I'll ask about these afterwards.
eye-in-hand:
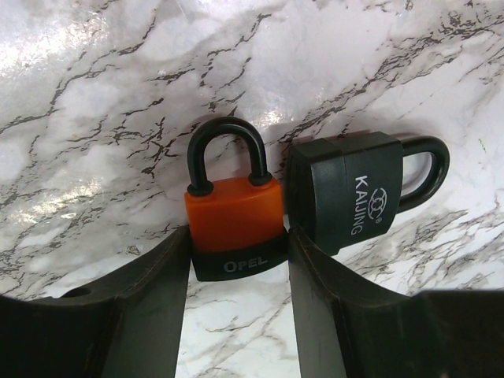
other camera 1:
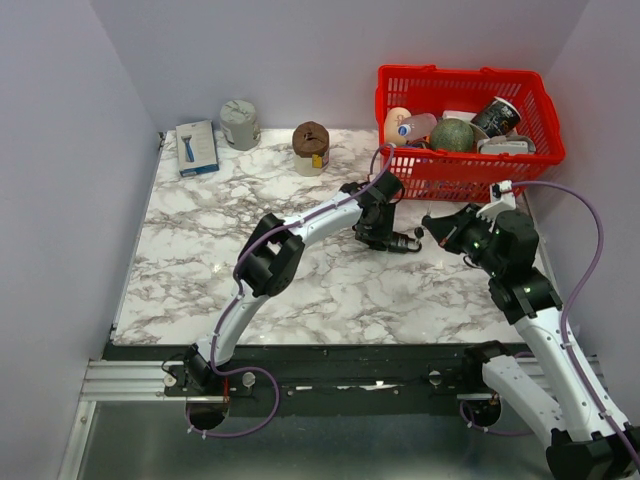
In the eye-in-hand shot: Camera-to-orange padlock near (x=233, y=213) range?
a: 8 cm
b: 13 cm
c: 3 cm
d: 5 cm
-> b
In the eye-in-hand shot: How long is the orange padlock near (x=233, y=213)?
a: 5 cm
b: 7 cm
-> b
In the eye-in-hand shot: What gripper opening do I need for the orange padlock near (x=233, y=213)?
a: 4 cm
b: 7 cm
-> a
